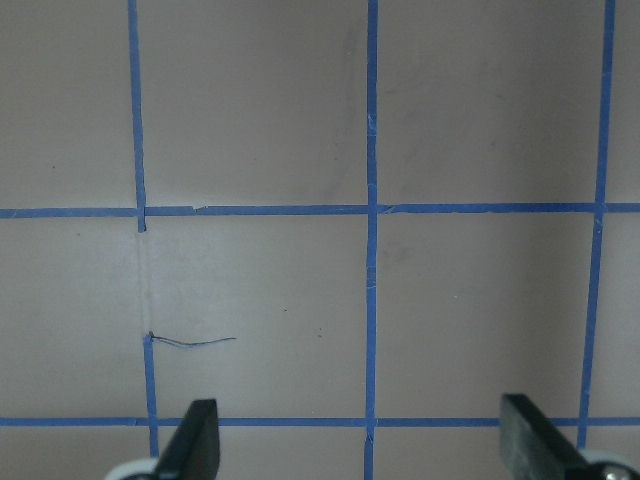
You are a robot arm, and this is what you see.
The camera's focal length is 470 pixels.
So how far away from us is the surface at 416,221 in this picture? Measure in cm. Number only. 49.2
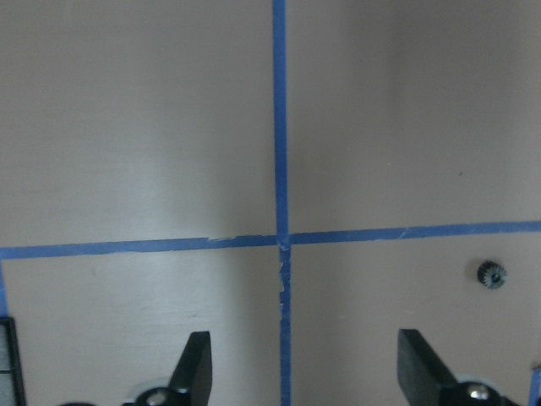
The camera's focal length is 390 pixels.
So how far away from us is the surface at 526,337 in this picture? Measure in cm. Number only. 33.8
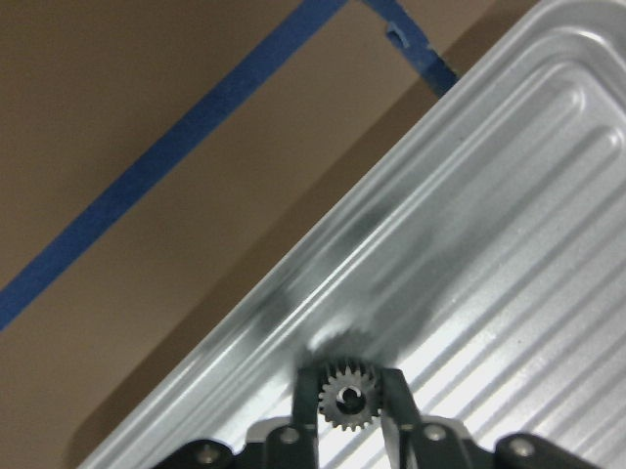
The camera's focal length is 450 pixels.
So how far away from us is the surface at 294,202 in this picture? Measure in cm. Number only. 15.2
